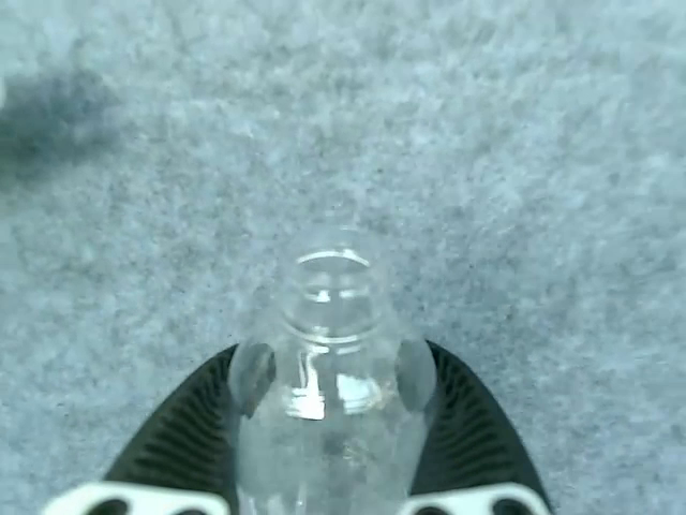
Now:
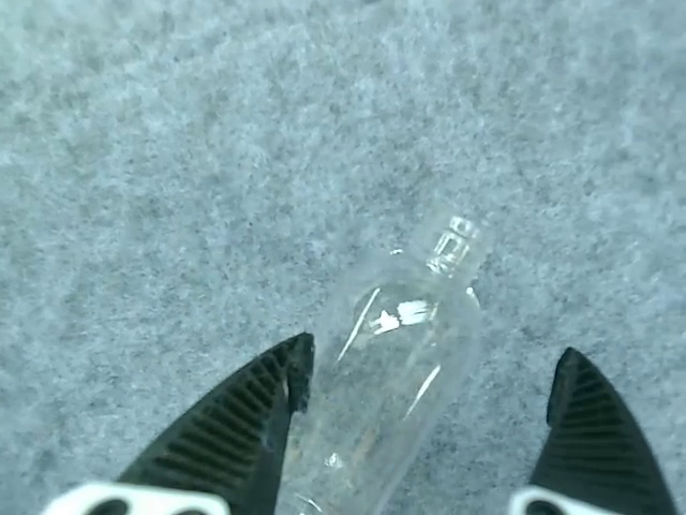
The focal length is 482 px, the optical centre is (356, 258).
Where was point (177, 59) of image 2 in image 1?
[472, 77]
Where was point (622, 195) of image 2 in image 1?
out of view
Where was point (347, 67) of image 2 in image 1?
[649, 137]
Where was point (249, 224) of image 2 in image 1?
[470, 265]
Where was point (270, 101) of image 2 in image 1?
[551, 149]
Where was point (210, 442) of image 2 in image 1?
on the gripper
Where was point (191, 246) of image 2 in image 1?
[402, 270]
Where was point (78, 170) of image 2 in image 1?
[318, 163]
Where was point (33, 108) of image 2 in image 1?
[294, 84]
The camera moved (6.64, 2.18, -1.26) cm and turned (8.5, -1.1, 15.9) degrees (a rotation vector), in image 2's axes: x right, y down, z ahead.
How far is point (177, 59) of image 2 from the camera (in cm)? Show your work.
In image 1: (472, 77)
Lens distortion: small
With the camera's turn undone = (472, 77) rotated by (-8.5, 1.1, -15.9) degrees = (434, 129)
Parallax in x = 434 − 177 = 257 px
Pixels from centre = 434 − 356 = 78 px
Depth = (focal length × move right − pixels from centre × move ahead) ÷ parallax = (482 × 6.64 − 78 × (-1.26)) ÷ 257 = (3200.48 − (-98.28)) ÷ 257 = 3298.76 ÷ 257 = 12.8 cm
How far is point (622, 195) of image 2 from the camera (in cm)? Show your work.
In image 1: out of view, so can't triangulate
Depth by eye ≈ 14.5 cm
